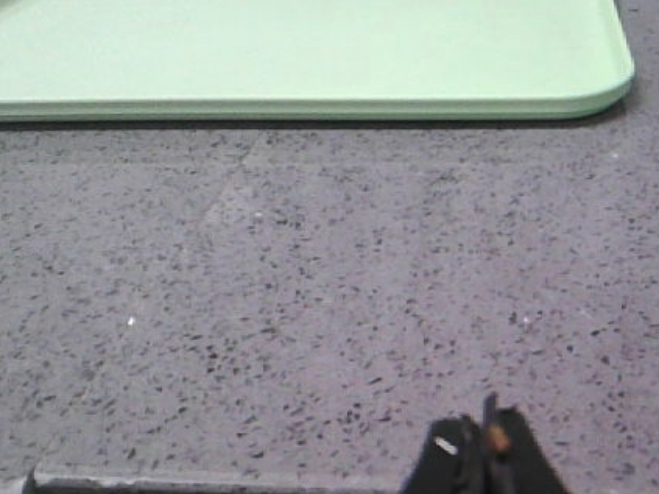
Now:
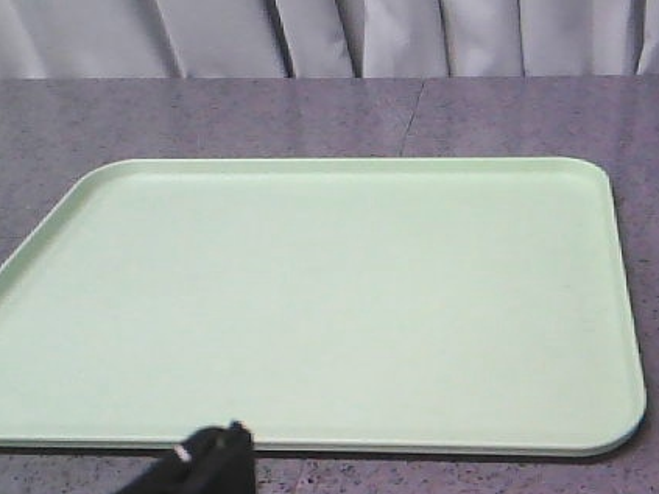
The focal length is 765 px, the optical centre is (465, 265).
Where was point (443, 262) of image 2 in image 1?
[421, 11]
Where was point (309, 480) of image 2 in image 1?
[267, 142]
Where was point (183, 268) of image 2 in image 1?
[144, 18]
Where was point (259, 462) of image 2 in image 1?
[214, 132]
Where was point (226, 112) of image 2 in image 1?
out of view
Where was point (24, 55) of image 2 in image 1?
out of view
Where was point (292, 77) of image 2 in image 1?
out of view
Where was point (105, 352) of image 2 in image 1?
[54, 67]
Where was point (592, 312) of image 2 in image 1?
[579, 36]
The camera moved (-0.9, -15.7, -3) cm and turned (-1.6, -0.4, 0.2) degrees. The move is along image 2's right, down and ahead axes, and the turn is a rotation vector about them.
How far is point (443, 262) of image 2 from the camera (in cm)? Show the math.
In image 1: (421, 11)
Lens distortion: small
Without the rotation = (421, 11) rotated by (1.6, 0.4, -0.2) degrees = (425, -13)
Shift in y = -13 - 262 = -275 px
Pixels from centre = -13 - 265 = -278 px
Depth = (focal length * move down - pixels from centre * move ahead) / shift = (765 * (-15.7) - (-278) * (-3)) / (-275) = (-12010.5 - 834) / (-275) = -12844.5 / (-275) = 46.7 cm
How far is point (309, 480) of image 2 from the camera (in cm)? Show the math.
In image 1: (267, 142)
Lens distortion: small
Without the rotation = (267, 142) rotated by (1.6, 0.4, -0.2) degrees = (271, 121)
Shift in y = 121 - 480 = -359 px
Pixels from centre = 121 - 265 = -144 px
Depth = (focal length * move down - pixels from centre * move ahead) / shift = (765 * (-15.7) - (-144) * (-3)) / (-359) = (-12010.5 - 432) / (-359) = -12442.5 / (-359) = 34.7 cm
